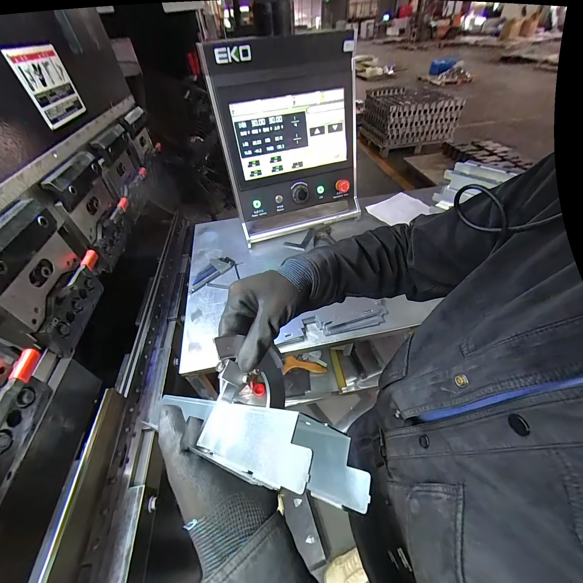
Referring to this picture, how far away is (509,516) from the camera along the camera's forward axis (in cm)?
19.8

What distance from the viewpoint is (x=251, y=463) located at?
193 millimetres

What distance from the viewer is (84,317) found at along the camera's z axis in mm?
432

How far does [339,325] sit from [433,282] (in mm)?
301

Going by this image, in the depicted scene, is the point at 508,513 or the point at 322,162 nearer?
the point at 508,513

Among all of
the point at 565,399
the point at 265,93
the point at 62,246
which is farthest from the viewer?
the point at 265,93

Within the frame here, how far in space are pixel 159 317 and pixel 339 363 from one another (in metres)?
0.624

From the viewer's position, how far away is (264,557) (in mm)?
196

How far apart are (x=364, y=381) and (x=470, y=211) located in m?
0.714

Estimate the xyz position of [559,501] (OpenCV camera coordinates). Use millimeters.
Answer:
(174, 136, 171)

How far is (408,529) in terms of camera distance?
0.267 meters

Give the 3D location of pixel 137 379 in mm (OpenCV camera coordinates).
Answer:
(-350, 199, 597)

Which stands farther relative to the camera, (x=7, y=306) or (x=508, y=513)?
(x=7, y=306)

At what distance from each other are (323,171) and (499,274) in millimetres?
738

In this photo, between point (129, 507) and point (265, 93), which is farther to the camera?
point (265, 93)

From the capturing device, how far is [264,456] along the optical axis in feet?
0.611

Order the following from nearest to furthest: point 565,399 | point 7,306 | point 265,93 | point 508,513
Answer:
1. point 565,399
2. point 508,513
3. point 7,306
4. point 265,93

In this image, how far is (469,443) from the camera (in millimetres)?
241

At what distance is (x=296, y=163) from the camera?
842 mm

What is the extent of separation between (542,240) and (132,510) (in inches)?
27.58

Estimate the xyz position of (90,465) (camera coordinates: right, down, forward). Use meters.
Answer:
(-0.355, 0.307, 0.465)

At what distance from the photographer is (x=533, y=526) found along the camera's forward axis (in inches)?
7.16

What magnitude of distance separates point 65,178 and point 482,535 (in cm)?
69.1
